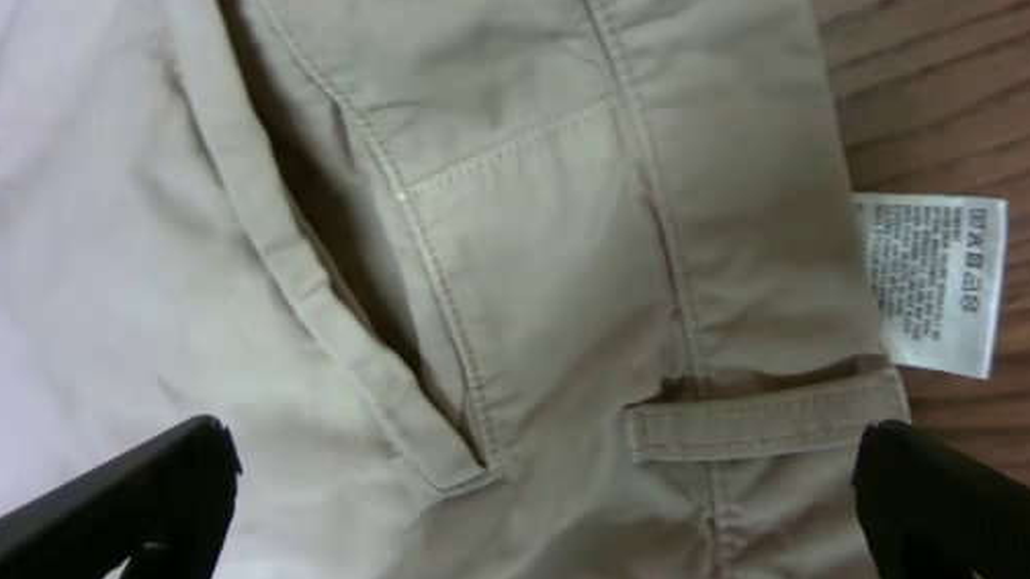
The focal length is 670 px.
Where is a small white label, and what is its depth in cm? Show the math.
Location: (934, 236)
Edge pixels: (922, 366), (931, 197)
Size in pixels = √((931 − 922)² + (366 − 197)²) = 169 px
Real size ≈ 4.2 cm
Distance from the camera = focal length × real size / size in pixels = 670 × 4.2 / 169 = 16.7 cm
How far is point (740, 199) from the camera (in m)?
0.16
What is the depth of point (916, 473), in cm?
8.1
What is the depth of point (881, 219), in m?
0.16
